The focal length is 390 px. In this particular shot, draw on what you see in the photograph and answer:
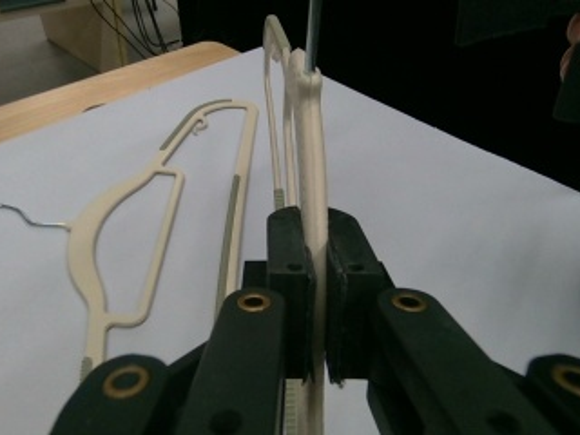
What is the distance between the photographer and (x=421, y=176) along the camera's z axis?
0.39 meters

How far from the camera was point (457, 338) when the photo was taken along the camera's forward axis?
64mm

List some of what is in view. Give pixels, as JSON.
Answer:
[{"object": "cream hanger", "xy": [310, 136]}]

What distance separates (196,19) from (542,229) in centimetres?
126.3

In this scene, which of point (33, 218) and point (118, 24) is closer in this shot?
point (33, 218)

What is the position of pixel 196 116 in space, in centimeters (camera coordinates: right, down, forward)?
(-9.9, -10.6, 40.9)

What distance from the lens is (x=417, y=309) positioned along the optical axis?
7.2 cm

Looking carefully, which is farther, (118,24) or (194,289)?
(118,24)

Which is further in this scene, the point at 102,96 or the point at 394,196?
the point at 102,96

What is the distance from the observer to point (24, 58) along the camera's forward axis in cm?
161.7

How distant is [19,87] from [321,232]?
1.80 meters

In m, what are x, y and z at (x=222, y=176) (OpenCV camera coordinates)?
(-0.062, -0.037, 0.353)

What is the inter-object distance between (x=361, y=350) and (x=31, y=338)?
8.86 inches

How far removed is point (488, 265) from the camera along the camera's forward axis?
0.32 metres

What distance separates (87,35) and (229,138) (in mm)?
1521

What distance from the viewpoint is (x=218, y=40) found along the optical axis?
1.29 meters

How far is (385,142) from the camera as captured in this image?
0.43 metres

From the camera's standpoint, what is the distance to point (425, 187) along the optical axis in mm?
382
